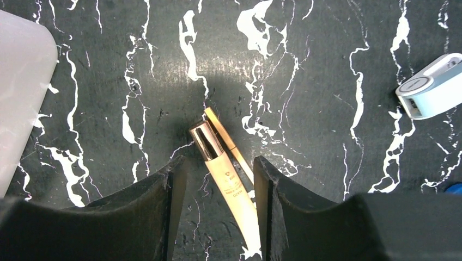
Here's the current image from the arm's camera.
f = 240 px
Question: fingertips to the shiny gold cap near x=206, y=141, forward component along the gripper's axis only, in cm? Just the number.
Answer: 3.2

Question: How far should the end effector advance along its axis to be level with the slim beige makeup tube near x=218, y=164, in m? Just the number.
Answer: 0.020

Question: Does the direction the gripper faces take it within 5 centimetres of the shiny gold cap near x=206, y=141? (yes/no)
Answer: Yes

